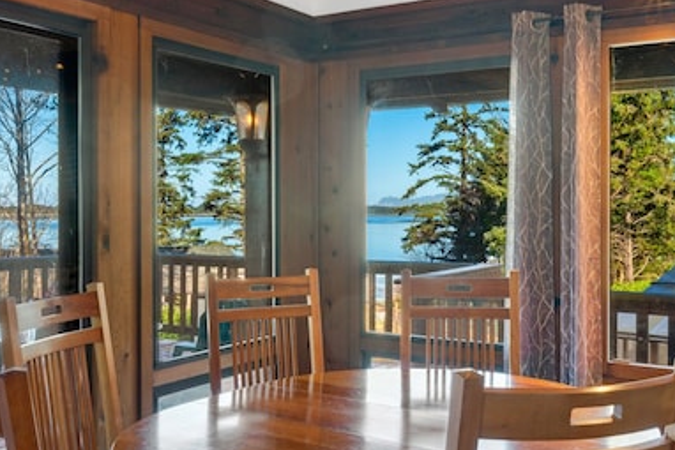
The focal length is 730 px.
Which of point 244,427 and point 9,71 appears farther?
point 9,71

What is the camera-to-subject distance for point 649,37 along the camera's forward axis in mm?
3355

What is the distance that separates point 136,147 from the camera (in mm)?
3149

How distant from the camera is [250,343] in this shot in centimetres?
269

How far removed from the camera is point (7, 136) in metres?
2.68

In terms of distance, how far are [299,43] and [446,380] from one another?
2332 mm

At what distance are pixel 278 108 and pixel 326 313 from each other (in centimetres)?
120

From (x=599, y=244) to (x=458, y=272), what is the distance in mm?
766

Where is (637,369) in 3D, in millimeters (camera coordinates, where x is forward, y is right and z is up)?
(3420, 1403, -680)

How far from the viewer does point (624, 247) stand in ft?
11.6

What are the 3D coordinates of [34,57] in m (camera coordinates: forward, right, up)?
(2.80, -1.17, 0.65)

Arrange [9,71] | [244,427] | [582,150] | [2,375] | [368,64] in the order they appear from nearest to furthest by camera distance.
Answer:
[2,375], [244,427], [9,71], [582,150], [368,64]

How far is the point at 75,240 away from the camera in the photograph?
2.92 meters

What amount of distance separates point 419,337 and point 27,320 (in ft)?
7.91

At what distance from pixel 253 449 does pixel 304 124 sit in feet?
8.76

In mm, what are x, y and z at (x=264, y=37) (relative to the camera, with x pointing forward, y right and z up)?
(3897, -393, 1001)

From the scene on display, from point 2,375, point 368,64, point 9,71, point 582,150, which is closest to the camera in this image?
point 2,375

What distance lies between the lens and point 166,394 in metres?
3.35

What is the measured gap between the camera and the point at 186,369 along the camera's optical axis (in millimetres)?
3427

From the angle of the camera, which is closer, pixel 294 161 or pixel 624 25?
pixel 624 25

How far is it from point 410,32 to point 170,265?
5.89 ft

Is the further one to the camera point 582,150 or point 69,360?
point 582,150

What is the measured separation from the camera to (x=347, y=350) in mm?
4171
